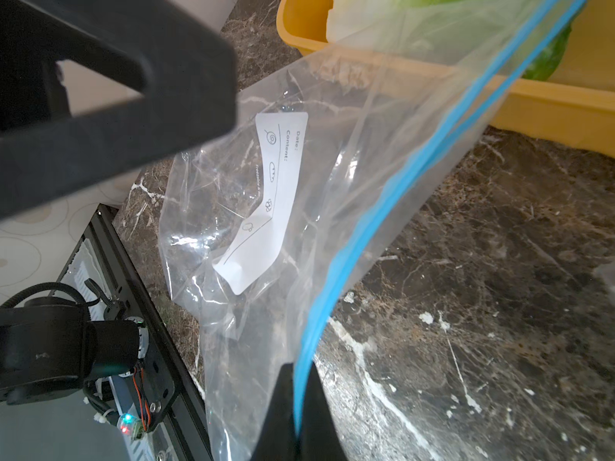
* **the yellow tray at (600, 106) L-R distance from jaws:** 15 centimeters to the right
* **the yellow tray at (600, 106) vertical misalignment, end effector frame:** 8 centimeters up
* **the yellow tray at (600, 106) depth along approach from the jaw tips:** 7 centimeters
